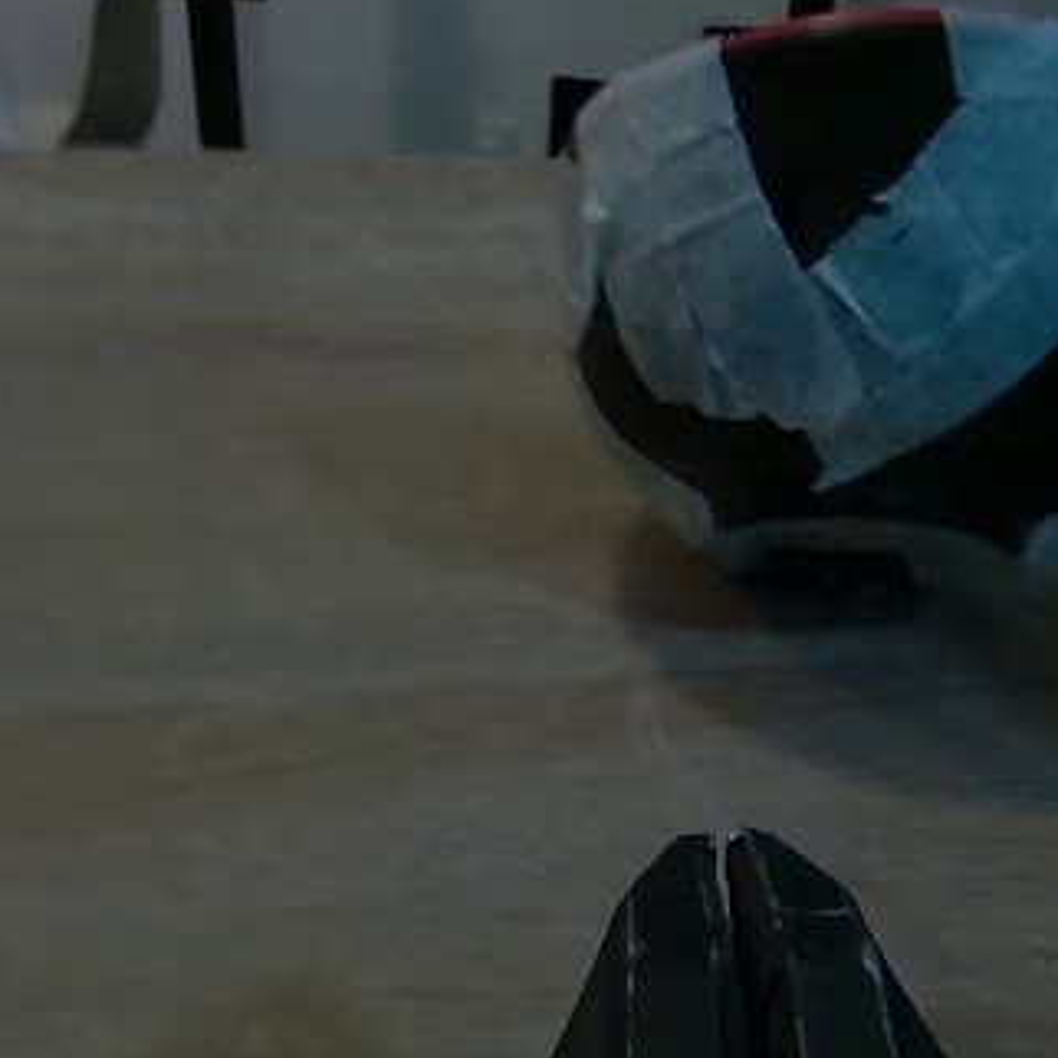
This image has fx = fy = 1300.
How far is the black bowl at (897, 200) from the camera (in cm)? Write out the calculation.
Actual size ≈ 7.3 cm
Endpoints: (886, 10), (917, 531)
Apparent size = √((917 − 886)² + (531 − 10)²) = 522 px
Depth = focal length × actual size / apparent size = 1300 × 7.3 / 522 = 18.2 cm
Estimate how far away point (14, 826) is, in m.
0.158
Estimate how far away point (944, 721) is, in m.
0.189
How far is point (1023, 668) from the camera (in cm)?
20.1
